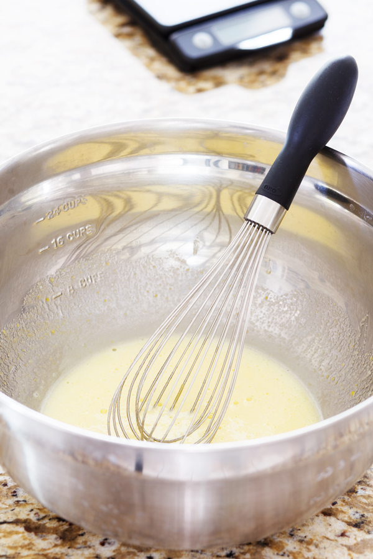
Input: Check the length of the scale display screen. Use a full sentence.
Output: The longest visible dimension of the scale display screen is 0.067 metres.
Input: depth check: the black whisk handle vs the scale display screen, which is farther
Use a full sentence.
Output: Between the black whisk handle and the scale display screen, the object deeper in the scene is the scale display screen.
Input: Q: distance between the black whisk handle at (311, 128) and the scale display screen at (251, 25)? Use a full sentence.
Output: From the black whisk handle at (311, 128) to the scale display screen at (251, 25) it is 0.303 metres.
